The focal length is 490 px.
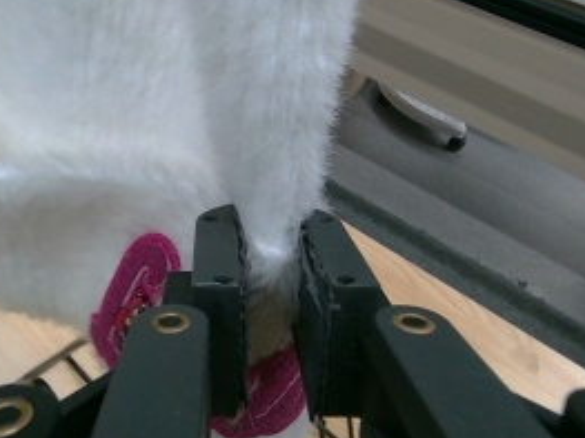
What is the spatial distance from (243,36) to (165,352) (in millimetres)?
61

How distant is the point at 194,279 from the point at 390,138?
180.8 cm

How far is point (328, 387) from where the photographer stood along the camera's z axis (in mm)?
82

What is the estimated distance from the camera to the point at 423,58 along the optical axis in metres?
1.329

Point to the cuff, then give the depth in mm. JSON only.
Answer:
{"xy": [30, 172], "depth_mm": 133}

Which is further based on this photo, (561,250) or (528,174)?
(528,174)

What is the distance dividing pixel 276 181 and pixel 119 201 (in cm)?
5.9

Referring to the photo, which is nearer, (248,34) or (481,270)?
(248,34)

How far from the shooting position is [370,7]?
1.332 m

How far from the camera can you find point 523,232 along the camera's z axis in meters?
1.605

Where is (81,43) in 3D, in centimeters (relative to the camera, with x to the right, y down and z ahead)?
(-5.9, -4.9, 12.8)

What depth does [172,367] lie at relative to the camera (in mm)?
58

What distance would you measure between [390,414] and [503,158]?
2011mm

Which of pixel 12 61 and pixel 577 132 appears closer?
pixel 12 61

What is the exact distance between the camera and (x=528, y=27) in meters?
0.885

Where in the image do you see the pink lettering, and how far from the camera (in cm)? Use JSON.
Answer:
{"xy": [136, 283], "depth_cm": 13.1}

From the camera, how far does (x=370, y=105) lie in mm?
1964

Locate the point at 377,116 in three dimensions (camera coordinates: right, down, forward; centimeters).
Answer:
(31.5, -39.4, 191.8)

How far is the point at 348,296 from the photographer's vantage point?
0.079 metres
